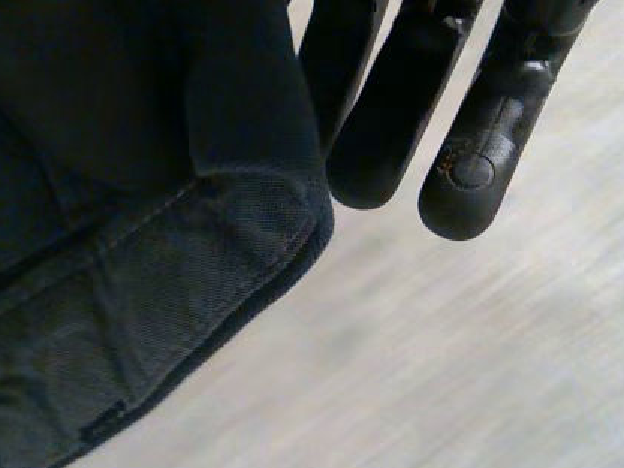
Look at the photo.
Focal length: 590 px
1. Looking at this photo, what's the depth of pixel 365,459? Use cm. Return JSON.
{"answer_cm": 50.8}
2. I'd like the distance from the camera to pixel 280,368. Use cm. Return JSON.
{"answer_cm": 52.3}
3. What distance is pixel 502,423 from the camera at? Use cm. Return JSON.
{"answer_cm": 51.7}
